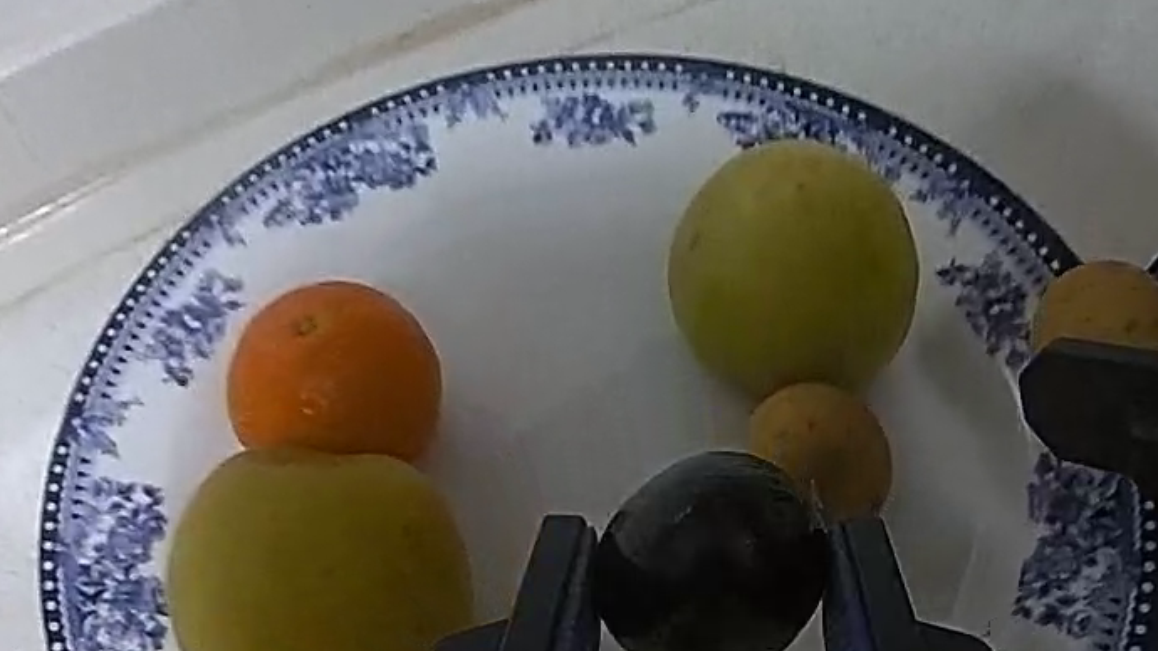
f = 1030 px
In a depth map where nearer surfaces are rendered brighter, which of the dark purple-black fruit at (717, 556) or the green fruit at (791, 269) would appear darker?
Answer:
The green fruit.
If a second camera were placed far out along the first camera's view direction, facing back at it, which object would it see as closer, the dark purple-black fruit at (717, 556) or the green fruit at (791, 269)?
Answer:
The green fruit.
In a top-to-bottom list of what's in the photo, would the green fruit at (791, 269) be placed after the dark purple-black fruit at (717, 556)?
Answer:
No.
